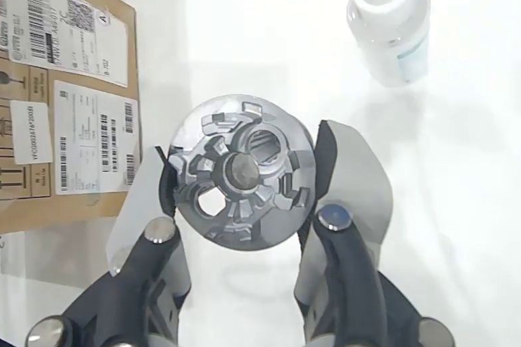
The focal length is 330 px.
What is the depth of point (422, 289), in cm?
22.7
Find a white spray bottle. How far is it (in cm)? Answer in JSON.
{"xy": [391, 29], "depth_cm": 15.4}
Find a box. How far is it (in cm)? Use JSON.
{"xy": [57, 74], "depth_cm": 28.0}
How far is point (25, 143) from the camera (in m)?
0.253
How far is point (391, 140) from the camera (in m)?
0.242
